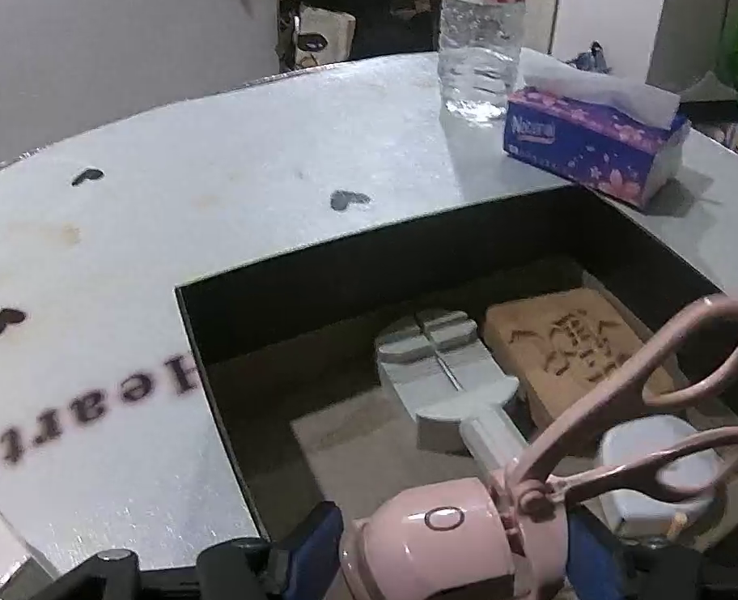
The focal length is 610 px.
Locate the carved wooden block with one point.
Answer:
[575, 343]

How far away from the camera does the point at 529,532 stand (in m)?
0.121

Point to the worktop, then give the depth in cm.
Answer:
(146, 238), 37.4 cm

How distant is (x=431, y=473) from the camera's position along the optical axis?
0.233 metres

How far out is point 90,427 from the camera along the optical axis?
0.843 ft

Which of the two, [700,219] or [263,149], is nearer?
[700,219]

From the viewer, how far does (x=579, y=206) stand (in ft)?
0.927

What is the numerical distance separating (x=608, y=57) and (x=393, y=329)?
1.736 meters

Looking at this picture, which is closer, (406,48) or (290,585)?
(290,585)

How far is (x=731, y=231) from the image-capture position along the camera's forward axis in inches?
14.87

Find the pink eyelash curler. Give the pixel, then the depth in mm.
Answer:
(454, 551), 120 mm

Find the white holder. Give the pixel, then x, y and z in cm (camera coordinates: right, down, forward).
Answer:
[454, 384], at (3.5, 3.5, 24.7)

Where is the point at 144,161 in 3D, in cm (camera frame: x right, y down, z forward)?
(-18.3, -11.4, 45.9)

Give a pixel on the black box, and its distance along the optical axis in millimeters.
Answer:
[227, 351], 248 millimeters

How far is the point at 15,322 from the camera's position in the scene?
318 millimetres

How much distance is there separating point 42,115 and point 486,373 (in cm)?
103.7

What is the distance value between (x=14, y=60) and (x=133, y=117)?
59.8 cm

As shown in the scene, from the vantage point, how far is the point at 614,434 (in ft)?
0.733

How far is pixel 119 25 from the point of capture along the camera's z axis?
0.949 metres

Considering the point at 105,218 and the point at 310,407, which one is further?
the point at 105,218

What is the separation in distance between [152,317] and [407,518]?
9.05 inches

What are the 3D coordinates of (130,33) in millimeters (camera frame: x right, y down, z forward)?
(-443, -490, 969)
